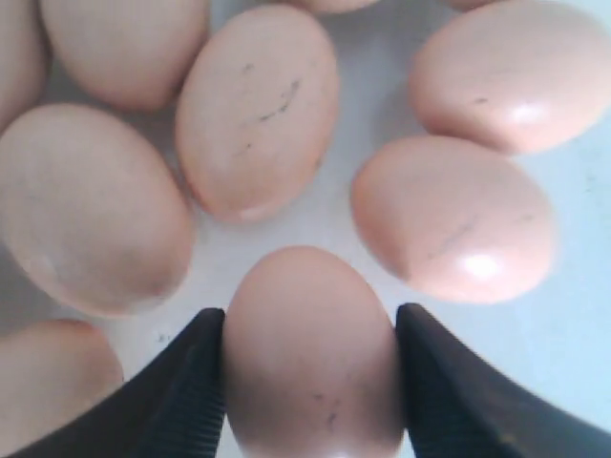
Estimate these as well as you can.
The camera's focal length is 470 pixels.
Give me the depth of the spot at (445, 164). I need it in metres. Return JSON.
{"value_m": 0.116}
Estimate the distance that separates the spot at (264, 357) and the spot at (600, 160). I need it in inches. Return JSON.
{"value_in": 5.5}
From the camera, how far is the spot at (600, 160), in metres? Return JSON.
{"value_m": 0.166}
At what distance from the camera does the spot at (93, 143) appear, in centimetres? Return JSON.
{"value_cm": 11.0}
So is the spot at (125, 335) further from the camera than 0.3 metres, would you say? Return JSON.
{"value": false}
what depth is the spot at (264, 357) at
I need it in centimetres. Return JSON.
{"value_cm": 9.6}
